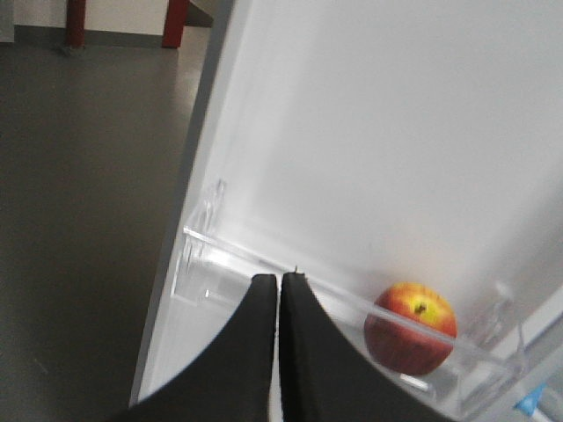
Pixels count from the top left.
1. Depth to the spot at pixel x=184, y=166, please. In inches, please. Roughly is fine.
The z-distance from the camera to the spot at pixel x=184, y=166 is 13 inches.
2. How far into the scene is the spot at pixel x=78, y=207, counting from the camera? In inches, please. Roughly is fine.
The depth of the spot at pixel x=78, y=207 is 73 inches.
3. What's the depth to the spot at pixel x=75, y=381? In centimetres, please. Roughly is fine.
The camera is separated from the spot at pixel x=75, y=381 by 127 centimetres.
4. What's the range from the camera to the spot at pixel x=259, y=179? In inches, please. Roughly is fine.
The camera is separated from the spot at pixel x=259, y=179 by 15 inches.
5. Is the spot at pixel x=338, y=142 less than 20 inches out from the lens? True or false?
true
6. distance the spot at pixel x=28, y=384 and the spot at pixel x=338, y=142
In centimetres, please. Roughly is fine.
The spot at pixel x=338, y=142 lies at a distance from the spot at pixel x=28, y=384 of about 132 centimetres.
